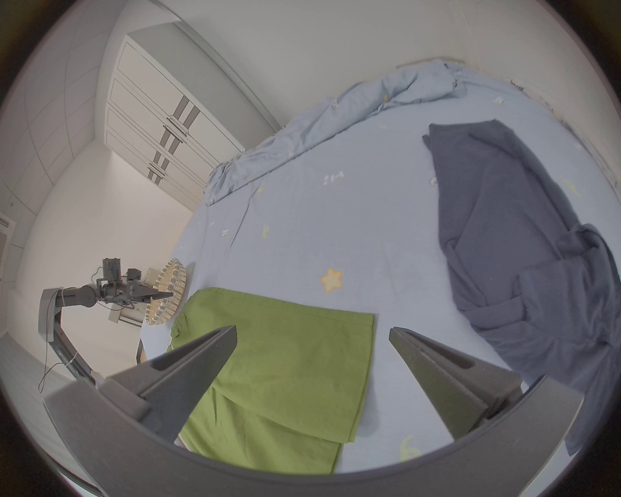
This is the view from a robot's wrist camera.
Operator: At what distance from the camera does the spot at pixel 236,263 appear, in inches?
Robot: 15.5 in.
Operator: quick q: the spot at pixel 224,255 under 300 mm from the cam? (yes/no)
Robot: no
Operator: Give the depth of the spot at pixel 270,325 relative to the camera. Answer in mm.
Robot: Somewhere near 234 mm.
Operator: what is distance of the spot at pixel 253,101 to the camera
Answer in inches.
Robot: I'd say 46.2 in.
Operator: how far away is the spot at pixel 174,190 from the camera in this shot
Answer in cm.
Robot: The spot at pixel 174,190 sits about 169.9 cm away.
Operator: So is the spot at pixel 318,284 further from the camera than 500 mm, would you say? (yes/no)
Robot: no
